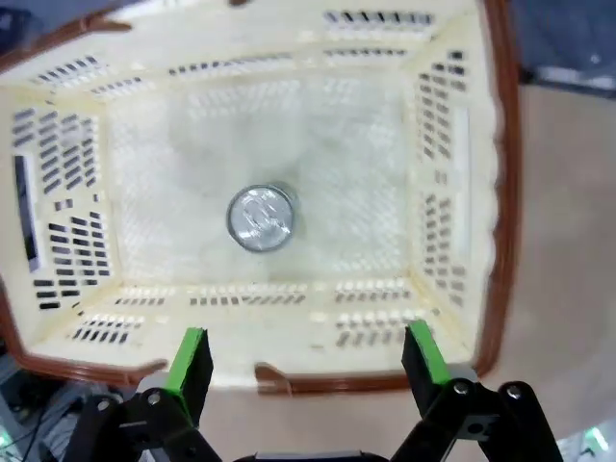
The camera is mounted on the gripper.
Give the 3D distance separating the spot at 512,76 and the spot at 138,114. Measure in cm. Digits only.
=> 37.8
What depth would a depth sensor at the camera report for the spot at 83,174? Measure in cm. Digits only.
=> 33.2
Which one is less deep in the scene, the spot at 512,76 or the spot at 105,72?
=> spot at 512,76
Let me know the depth of the spot at 138,114. Measure in cm. Digits only.
=> 36.0
